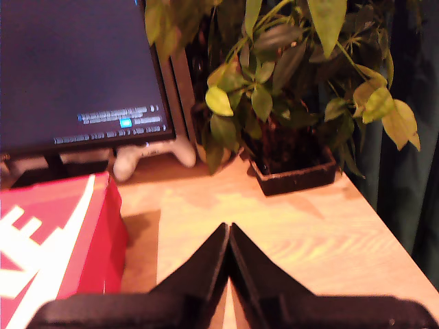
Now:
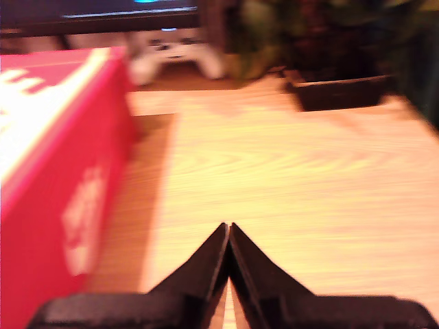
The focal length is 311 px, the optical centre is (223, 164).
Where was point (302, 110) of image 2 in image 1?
[268, 195]
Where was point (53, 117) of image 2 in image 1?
[67, 268]
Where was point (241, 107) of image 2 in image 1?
[216, 197]
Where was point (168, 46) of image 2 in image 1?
[146, 143]
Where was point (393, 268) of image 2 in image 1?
out of view
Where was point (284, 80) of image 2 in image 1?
[250, 163]
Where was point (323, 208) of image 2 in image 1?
hidden
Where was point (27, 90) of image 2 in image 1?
[37, 234]
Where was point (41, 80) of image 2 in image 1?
[46, 220]
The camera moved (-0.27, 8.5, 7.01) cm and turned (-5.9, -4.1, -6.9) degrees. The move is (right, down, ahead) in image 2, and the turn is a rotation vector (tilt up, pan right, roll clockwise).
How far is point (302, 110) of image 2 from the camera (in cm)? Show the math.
Match in image 1: (268, 195)
Lens distortion: small
With the camera's turn undone = (268, 195) rotated by (5.9, 4.1, 6.9) degrees = (288, 170)
Parallax in y = 170 - 110 = 60 px
Pixels from centre = 170 - 164 = 6 px
Depth = (focal length · move down - pixels from centre · move ahead) / parallax = (311 · 8.5 - 6 · 7.01) / 60 = (2643.5 - 42.06) / 60 = 2601.44 / 60 = 43.4 cm
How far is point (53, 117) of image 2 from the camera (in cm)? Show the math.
Match in image 1: (67, 268)
Lens distortion: small
With the camera's turn undone = (67, 268) rotated by (5.9, 4.1, 6.9) degrees = (89, 214)
Parallax in y = 214 - 117 = 97 px
Pixels from centre = 214 - 164 = 50 px
Depth = (focal length · move down - pixels from centre · move ahead) / parallax = (311 · 8.5 - 50 · 7.01) / 97 = (2643.5 - 350.5) / 97 = 2293 / 97 = 23.6 cm
